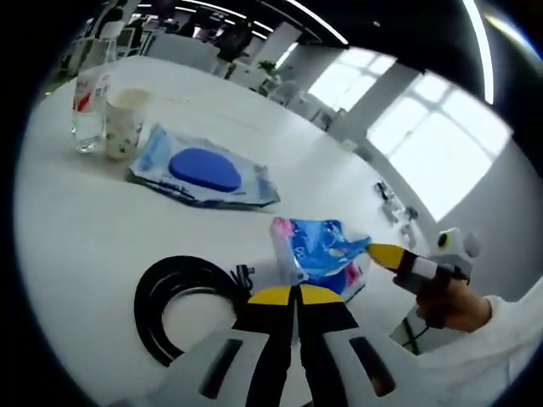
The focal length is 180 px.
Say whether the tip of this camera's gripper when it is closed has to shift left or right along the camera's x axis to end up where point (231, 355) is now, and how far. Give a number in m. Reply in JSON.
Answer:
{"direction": "left", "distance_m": 0.018}

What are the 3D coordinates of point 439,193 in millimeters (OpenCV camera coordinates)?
(1834, -183, 1627)

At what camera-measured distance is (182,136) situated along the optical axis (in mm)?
238

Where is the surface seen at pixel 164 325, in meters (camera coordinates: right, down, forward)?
(-0.103, 0.095, 0.097)

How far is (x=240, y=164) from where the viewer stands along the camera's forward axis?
0.29 metres

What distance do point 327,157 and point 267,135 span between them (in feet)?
1.03

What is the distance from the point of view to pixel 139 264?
0.374ft

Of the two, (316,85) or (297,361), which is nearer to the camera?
(297,361)

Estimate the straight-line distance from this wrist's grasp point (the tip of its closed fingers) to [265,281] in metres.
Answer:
0.08

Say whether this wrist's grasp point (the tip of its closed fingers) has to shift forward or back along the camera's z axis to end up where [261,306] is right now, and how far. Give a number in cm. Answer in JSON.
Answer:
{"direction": "back", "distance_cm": 4.2}

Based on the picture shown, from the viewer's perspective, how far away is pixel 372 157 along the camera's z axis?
2407 millimetres

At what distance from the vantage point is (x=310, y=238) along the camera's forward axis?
0.530 feet

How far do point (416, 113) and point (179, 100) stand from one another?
2.83 m

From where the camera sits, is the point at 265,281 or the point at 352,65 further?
the point at 352,65

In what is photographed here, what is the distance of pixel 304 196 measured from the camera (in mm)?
376

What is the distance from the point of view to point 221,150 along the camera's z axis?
0.918 feet

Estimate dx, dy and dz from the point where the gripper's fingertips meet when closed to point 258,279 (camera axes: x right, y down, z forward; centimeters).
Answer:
(-3.2, 2.8, 6.3)

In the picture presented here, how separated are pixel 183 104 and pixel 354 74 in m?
3.85

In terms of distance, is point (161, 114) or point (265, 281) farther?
point (161, 114)

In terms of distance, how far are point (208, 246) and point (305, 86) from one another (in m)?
4.83

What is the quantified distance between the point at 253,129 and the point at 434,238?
224.4cm

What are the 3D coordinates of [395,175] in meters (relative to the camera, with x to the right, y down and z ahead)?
(1.438, -0.456, 2.112)

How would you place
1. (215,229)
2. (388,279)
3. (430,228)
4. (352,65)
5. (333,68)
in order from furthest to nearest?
(333,68) → (352,65) → (430,228) → (388,279) → (215,229)

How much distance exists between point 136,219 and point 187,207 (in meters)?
0.07

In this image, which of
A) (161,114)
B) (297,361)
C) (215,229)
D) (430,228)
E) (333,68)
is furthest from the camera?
(333,68)

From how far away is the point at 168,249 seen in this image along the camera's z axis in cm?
14.4

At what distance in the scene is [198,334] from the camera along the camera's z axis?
110mm
